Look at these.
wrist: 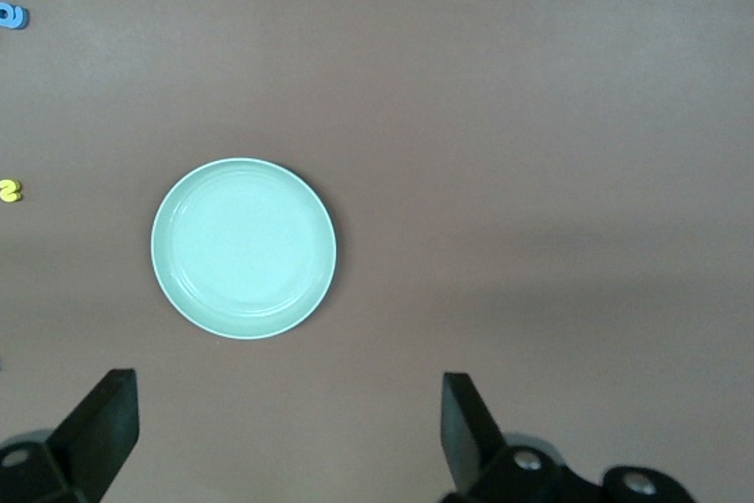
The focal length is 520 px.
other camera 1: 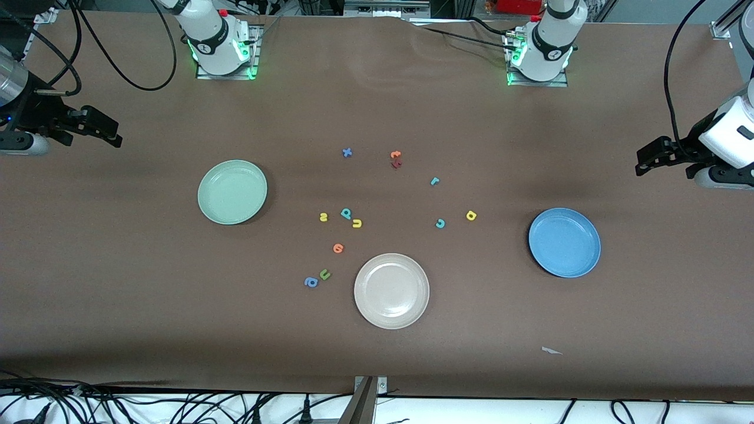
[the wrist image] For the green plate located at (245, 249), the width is 20 centimeters.
